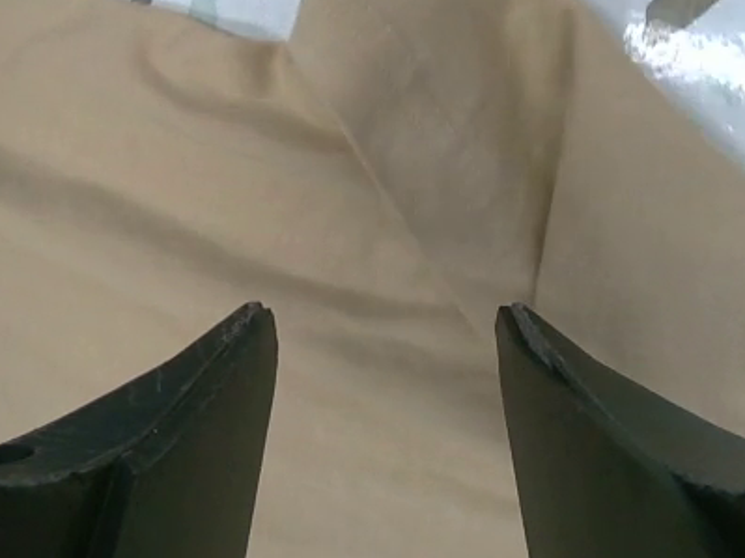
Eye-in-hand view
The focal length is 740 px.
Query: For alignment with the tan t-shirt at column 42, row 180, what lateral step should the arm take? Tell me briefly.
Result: 11.4cm left, roughly.
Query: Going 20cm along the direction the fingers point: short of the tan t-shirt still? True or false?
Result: false
